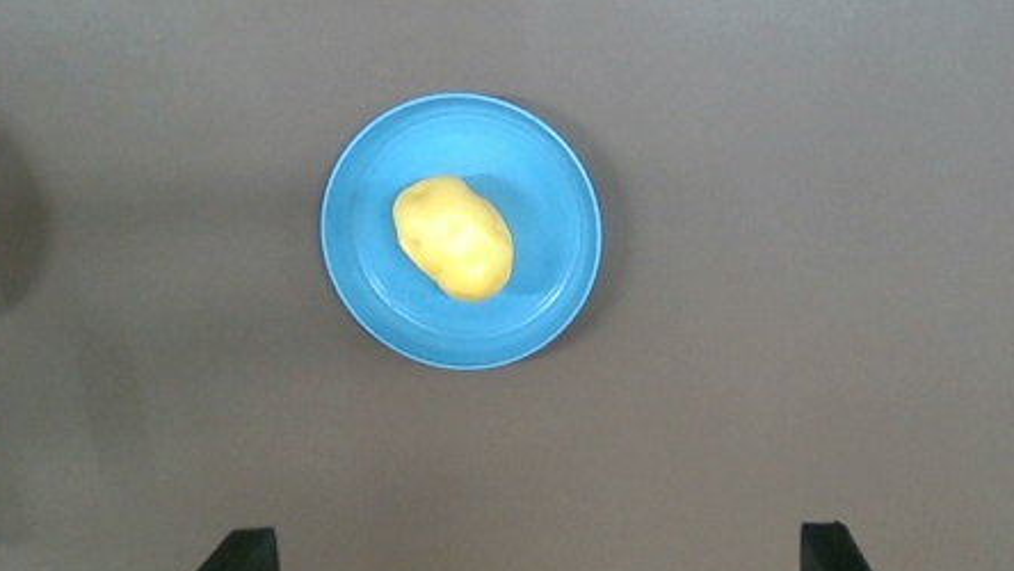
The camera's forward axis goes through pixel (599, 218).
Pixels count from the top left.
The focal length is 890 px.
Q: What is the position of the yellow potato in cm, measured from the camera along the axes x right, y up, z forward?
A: -9.5, -1.2, 57.5
